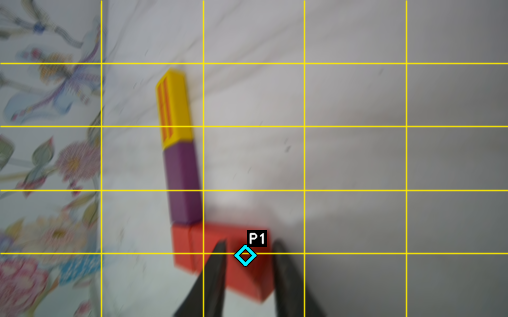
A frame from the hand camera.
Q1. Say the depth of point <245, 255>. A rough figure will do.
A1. 92 millimetres.

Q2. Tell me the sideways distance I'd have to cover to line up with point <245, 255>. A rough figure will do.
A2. 2 millimetres left.

